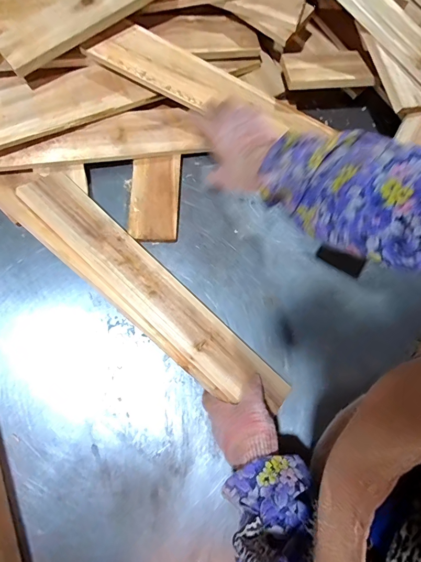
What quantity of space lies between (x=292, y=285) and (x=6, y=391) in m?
0.473

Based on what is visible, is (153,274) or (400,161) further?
(153,274)

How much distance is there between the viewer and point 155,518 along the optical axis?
0.508 metres

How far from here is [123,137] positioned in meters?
0.585

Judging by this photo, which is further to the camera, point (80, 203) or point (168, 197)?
point (168, 197)

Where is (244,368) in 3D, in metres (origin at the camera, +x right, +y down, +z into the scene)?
(0.050, 0.128, 0.519)

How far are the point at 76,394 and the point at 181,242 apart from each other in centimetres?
28.9

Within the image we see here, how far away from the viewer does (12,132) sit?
52.8 cm

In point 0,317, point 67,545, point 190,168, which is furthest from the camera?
point 190,168

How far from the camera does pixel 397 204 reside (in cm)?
34.2

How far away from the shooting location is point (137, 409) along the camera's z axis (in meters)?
0.540

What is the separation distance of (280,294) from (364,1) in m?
0.476

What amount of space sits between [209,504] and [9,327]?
401mm

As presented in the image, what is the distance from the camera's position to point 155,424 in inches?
21.20

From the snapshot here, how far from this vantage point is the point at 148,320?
50.7 centimetres

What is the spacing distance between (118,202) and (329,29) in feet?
1.653

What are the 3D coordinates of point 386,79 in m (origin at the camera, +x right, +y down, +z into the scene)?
(0.280, -0.319, 0.560)

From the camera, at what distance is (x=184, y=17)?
0.604m

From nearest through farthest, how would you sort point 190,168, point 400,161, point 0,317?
point 400,161 < point 0,317 < point 190,168

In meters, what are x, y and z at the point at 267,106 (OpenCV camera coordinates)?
(0.099, -0.300, 0.606)

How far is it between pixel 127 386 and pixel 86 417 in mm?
73

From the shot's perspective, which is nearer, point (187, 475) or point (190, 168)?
point (187, 475)

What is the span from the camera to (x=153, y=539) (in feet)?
1.647
